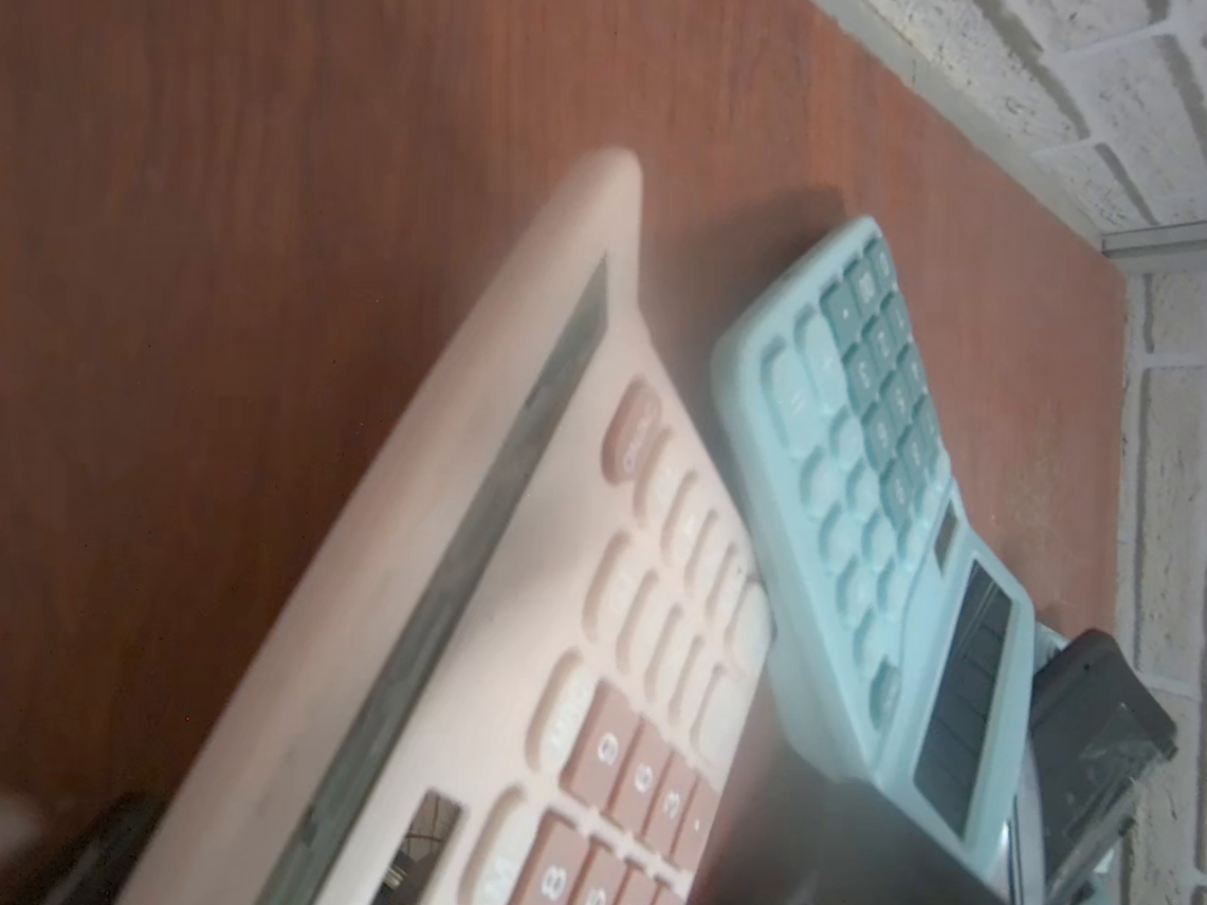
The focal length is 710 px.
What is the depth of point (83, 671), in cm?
9.9
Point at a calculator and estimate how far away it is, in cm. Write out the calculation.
Pixel: (902, 658)
Edge pixels: (760, 298), (989, 870)
Apparent span = √((989 - 760)² + (870 - 298)²) = 616 px
Real span ≈ 14.9 cm
Depth = focal length × real span / apparent span = 710 × 14.9 / 616 = 17.2 cm
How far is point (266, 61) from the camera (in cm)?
11.3
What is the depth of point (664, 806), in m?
0.131
